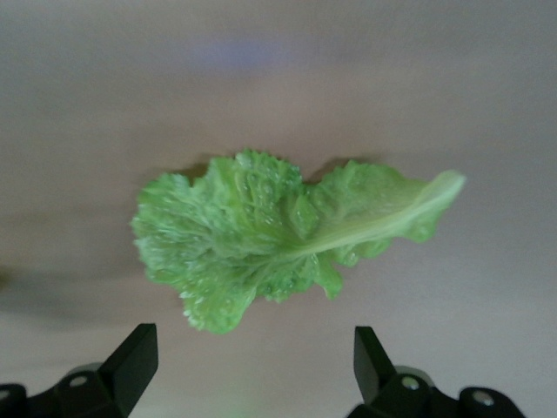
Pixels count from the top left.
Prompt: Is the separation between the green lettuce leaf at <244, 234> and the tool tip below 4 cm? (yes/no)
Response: no

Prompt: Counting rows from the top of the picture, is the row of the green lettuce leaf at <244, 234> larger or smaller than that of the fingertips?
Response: smaller

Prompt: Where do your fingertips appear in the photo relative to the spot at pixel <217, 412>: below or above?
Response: above

